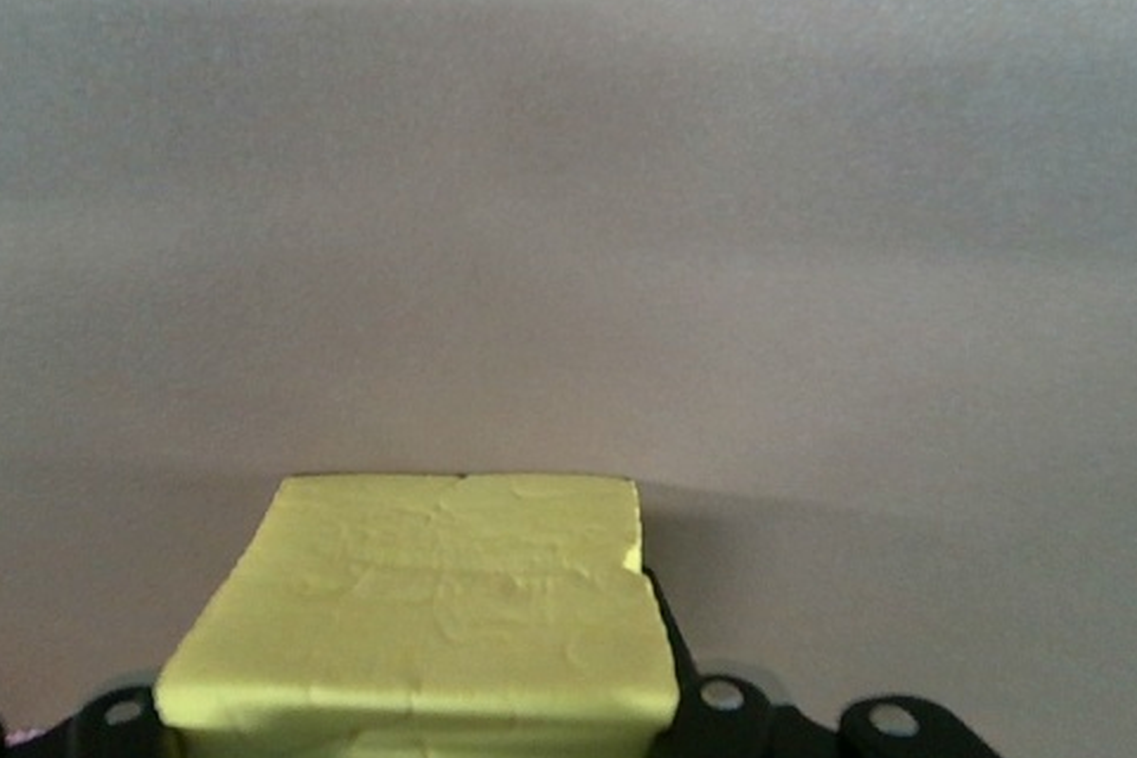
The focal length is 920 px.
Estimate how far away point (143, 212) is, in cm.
14.7
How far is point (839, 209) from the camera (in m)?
0.141
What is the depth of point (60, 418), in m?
0.160
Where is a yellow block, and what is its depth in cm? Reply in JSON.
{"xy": [432, 654], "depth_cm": 11.0}
